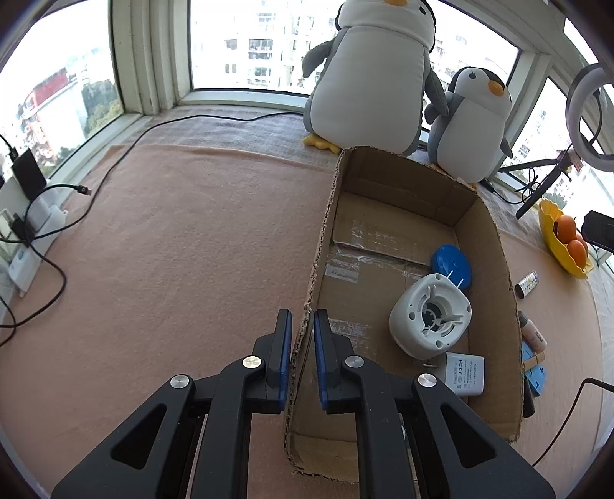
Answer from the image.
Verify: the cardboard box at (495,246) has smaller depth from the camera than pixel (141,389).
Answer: No
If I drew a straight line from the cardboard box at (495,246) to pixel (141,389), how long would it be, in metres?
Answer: 0.331 metres
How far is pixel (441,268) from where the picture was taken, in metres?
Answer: 0.195 metres
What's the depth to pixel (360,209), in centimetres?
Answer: 24.1 centimetres
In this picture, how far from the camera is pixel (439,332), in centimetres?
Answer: 13.3 centimetres
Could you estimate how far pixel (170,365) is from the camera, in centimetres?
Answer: 14.2 centimetres
